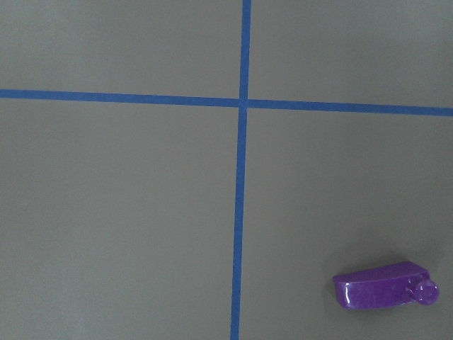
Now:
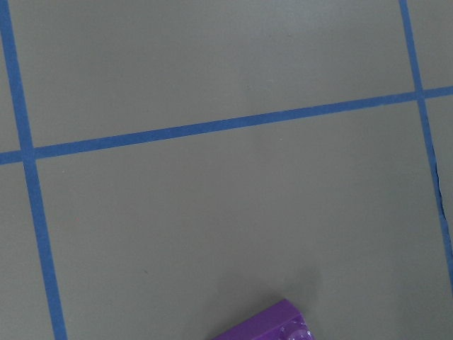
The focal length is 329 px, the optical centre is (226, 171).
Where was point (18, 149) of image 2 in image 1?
[238, 97]
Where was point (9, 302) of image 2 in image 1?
[209, 205]
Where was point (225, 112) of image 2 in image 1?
[395, 98]
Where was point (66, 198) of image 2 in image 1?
[262, 141]
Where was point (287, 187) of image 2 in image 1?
[433, 171]
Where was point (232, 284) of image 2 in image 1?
[369, 237]
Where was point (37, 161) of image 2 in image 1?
[247, 109]
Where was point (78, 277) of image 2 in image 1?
[258, 200]
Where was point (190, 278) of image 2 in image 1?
[338, 223]
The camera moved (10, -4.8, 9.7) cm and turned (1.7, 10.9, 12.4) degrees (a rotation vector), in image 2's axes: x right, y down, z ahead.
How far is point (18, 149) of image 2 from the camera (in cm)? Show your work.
In image 1: (238, 97)
Lens distortion: small
Without the rotation = (238, 97) rotated by (-1.7, -10.9, -12.4) degrees = (160, 112)
Shift in x = 160 - 18 = 142 px
Pixels from centre = 160 - 226 = -66 px
Depth = (focal length * move right - pixels from centre * move ahead) / shift = (329 * 10 - (-66) * 9.7) / 142 = (3290 - (-640.2)) / 142 = 3930.2 / 142 = 27.7 cm
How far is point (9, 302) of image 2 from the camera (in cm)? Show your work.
In image 1: (209, 205)
Lens distortion: small
Without the rotation = (209, 205) rotated by (-1.7, -10.9, -12.4) degrees = (154, 226)
Shift in x = 154 - 9 = 145 px
Pixels from centre = 154 - 226 = -72 px
Depth = (focal length * move right - pixels from centre * move ahead) / shift = (329 * 10 - (-72) * 9.7) / 145 = (3290 - (-698.4)) / 145 = 3988.4 / 145 = 27.5 cm
